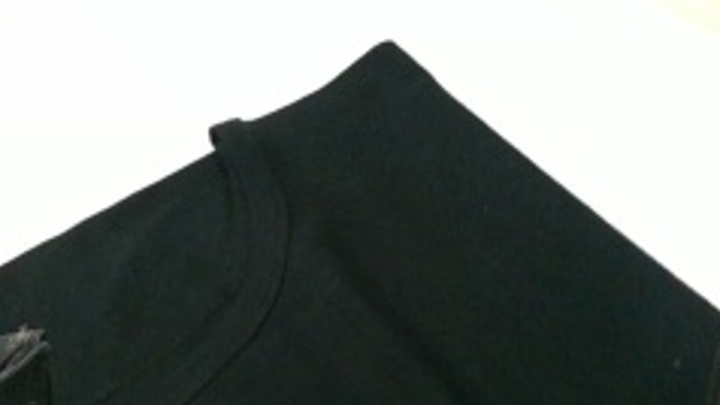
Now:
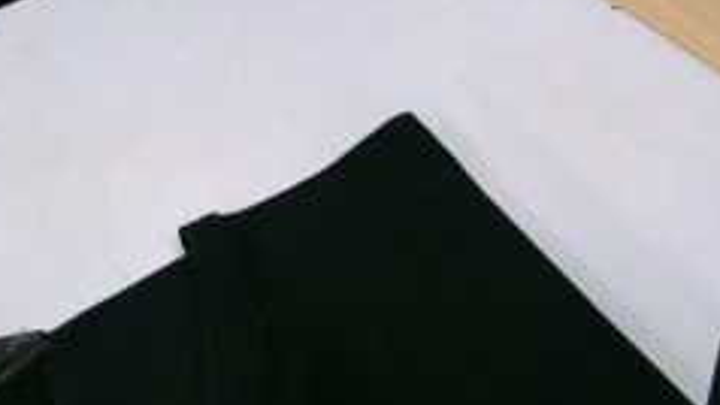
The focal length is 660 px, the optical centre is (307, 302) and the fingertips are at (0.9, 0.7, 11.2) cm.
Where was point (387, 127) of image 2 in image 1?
[373, 52]
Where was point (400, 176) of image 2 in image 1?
[387, 88]
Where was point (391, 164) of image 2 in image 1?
[380, 82]
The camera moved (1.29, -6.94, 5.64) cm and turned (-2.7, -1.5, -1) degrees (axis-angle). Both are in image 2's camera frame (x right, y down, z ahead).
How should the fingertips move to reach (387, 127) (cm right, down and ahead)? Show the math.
Match in image 1: (373, 52)
Lens distortion: small
Corrected for the turn = (373, 52) rotated by (2.7, 1.5, 1) degrees = (397, 16)
Disparity in y = 16 - 127 = -111 px
Pixels from centre = 16 - 302 = -286 px
Depth = (focal length × move down - pixels from centre × move ahead) / disparity = (660 × (-6.94) - (-286) × 5.64) / (-111) = (-4580.4 - (-1613.04)) / (-111) = -2967.36 / (-111) = 26.7 cm
Right of the camera = (x - centre x) × depth / focal length = (387 - 307) × 26.7 / 660 = 3.2 cm
Down from the camera = (y - centre y) × depth / focal length = (127 - 302) × 26.7 / 660 = -7.1 cm
Offset = (right, down, depth) - fingertips = (3.2, -7.1, 26.7) - (0.9, 0.7, 11.2) = (2.3, -7.8, 15.5) cm
Would closing now pinch that exact spot? no
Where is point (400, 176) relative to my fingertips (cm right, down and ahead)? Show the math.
Match in image 1: (387, 88)
Lens distortion: small
Corrected for the turn = (387, 88) rotated by (2.7, 1.5, 1) degrees = (410, 54)
Disparity in y = 54 - 176 = -122 px
Pixels from centre = 54 - 302 = -248 px
Depth = (focal length × move down - pixels from centre × move ahead) / disparity = (660 × (-6.94) - (-248) × 5.64) / (-122) = (-4580.4 - (-1398.72)) / (-122) = -3181.68 / (-122) = 26.1 cm
Right of the camera = (x - centre x) × depth / focal length = (400 - 307) × 26.1 / 660 = 3.7 cm
Down from the camera = (y - centre y) × depth / focal length = (176 - 302) × 26.1 / 660 = -5.0 cm
Offset = (right, down, depth) - fingertips = (3.7, -5.0, 26.1) - (0.9, 0.7, 11.2) = (2.8, -5.7, 14.9) cm
Would closing now pinch that exact spot? no
